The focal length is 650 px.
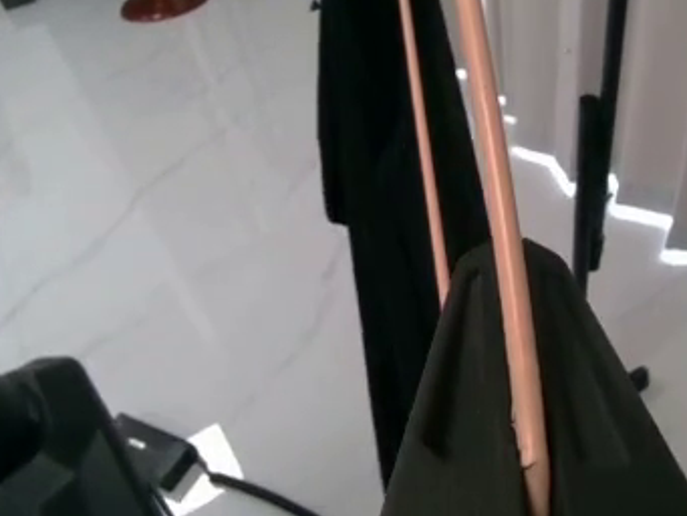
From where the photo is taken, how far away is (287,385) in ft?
4.71

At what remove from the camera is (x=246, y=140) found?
82.49 inches

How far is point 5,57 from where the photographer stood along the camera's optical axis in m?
2.86

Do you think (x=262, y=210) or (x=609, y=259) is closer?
(x=609, y=259)

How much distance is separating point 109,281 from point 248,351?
48.7 cm

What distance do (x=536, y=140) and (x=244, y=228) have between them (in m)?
0.85

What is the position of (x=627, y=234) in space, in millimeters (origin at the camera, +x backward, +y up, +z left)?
(-1523, 59, -699)

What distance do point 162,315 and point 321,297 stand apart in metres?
0.39

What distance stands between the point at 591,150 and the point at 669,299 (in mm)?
757

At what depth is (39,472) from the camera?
50.2 centimetres

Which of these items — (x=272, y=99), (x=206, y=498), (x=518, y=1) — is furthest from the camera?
(x=272, y=99)

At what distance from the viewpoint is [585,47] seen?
1.50 meters

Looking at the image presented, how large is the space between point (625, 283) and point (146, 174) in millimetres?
1424

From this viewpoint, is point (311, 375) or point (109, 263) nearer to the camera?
point (311, 375)

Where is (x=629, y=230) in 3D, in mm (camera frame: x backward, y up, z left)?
(-1527, 69, -706)

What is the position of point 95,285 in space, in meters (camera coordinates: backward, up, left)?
(-1.789, -0.071, 0.621)

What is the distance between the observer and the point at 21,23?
307.2cm

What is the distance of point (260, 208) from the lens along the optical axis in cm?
186.8

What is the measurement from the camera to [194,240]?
1.83 meters

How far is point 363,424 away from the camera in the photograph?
4.375 feet

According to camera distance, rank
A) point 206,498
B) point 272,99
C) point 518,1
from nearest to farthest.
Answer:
point 206,498, point 518,1, point 272,99

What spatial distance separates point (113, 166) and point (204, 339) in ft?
2.73

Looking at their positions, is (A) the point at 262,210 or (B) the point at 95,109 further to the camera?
(B) the point at 95,109
